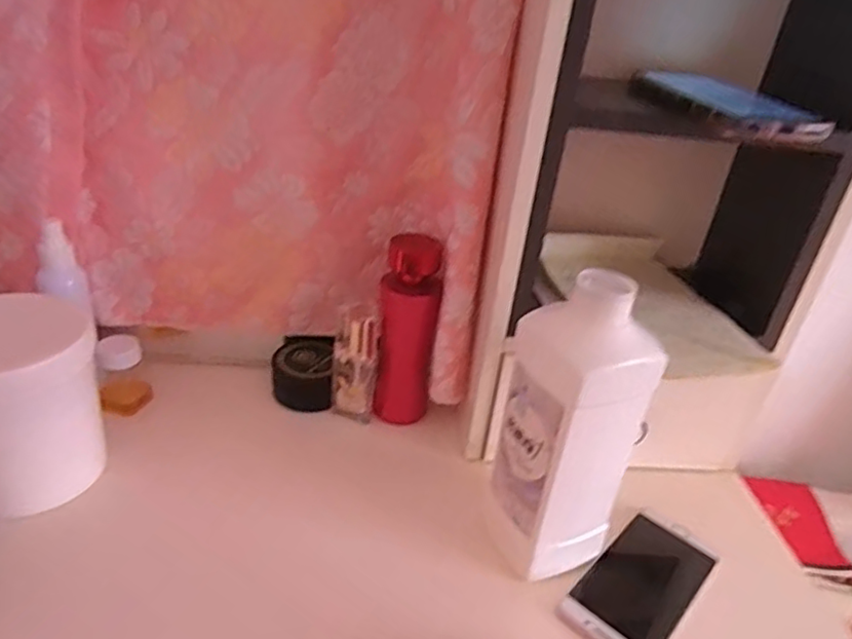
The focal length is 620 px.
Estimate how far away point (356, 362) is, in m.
0.588
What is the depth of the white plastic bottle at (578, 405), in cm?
45.2
